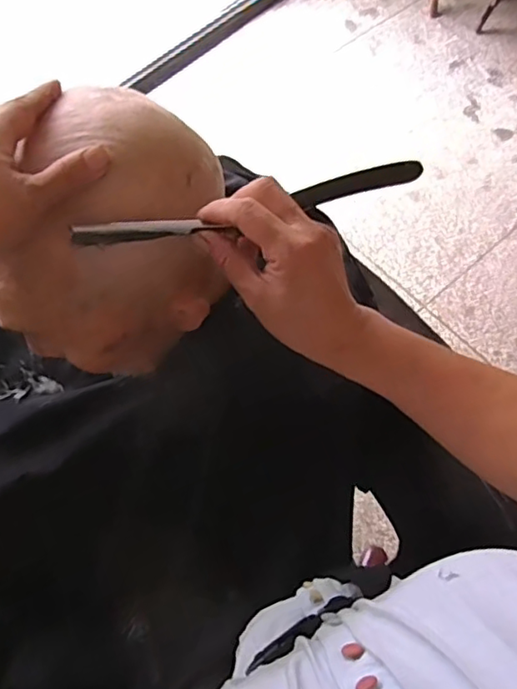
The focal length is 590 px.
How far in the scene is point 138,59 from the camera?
7.598ft

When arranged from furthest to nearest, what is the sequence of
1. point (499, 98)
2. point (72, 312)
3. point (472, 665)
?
point (499, 98) → point (72, 312) → point (472, 665)

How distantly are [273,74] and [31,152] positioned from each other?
1.943 m

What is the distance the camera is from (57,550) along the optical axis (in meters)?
0.695

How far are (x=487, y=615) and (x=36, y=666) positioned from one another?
64.4 cm

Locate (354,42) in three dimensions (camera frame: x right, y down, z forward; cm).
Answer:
(33.9, -106.0, 209.6)

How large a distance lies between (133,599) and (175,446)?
21.9 centimetres

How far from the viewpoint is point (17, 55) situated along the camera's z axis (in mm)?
2067

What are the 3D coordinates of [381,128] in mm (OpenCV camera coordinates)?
(407, -714, 1963)

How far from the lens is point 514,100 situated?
76.73 inches

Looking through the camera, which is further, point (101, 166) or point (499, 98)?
point (499, 98)

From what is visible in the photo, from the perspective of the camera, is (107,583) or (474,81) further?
(474,81)

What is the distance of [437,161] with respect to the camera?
1.867 meters

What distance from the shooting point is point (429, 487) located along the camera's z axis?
0.684 m

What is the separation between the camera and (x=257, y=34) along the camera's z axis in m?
2.183

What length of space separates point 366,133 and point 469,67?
0.445 m

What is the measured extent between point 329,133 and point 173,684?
176.3cm

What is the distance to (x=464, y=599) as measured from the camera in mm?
269

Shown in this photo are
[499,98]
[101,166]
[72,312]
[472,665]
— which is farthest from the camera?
[499,98]

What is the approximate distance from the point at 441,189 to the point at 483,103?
0.412m

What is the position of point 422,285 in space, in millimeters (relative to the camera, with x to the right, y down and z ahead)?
(458, -164, 1641)

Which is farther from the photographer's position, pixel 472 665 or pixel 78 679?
pixel 78 679

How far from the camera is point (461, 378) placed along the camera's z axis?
1.209ft
